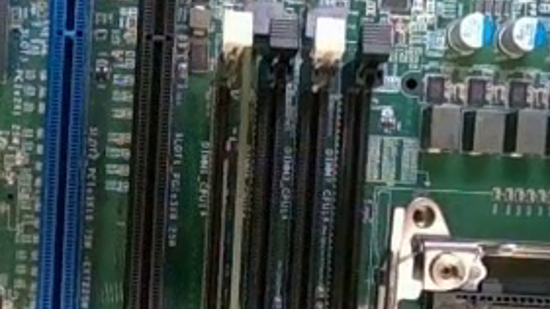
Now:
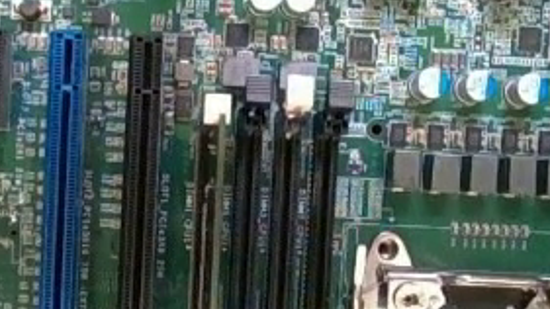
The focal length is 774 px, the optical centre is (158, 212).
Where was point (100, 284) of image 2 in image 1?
[106, 253]
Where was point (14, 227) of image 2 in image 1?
[11, 190]
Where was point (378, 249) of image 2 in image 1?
[413, 216]
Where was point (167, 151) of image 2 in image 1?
[180, 107]
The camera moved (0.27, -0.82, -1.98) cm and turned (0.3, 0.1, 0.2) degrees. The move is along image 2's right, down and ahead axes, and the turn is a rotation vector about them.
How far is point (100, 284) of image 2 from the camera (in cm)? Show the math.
Same point in image 1: (106, 253)
Lens distortion: small
With the camera's turn undone = (106, 253) rotated by (-0.3, -0.1, -0.2) degrees = (105, 257)
Shift in y = 257 - 284 = -27 px
Pixels from centre = 257 - 212 = 45 px
Depth = (focal length * move down - pixels from centre * move ahead) / shift = (774 * (-0.82) - 45 * (-1.98)) / (-27) = (-634.68 - (-89.1)) / (-27) = -545.58 / (-27) = 20.2 cm
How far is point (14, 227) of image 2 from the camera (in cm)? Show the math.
Same point in image 1: (11, 190)
Lens distortion: small
With the camera's turn undone = (11, 190) rotated by (-0.3, -0.1, -0.2) degrees = (10, 195)
Shift in y = 195 - 227 = -32 px
Pixels from centre = 195 - 212 = -17 px
Depth = (focal length * move down - pixels from centre * move ahead) / shift = (774 * (-0.82) - (-17) * (-1.98)) / (-32) = (-634.68 - 33.66) / (-32) = -668.34 / (-32) = 20.9 cm
